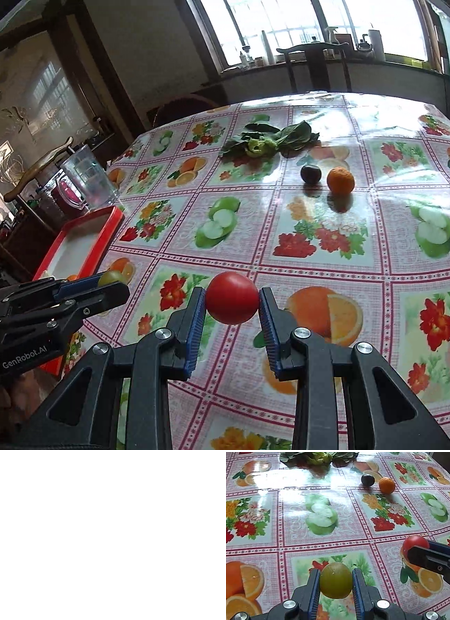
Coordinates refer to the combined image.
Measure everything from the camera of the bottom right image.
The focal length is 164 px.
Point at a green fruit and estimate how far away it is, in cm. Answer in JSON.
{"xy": [335, 580], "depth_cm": 11.0}
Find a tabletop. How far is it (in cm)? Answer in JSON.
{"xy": [296, 506], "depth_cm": 25.2}
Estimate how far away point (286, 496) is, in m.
0.26
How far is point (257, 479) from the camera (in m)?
0.28
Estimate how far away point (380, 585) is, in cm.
18.9
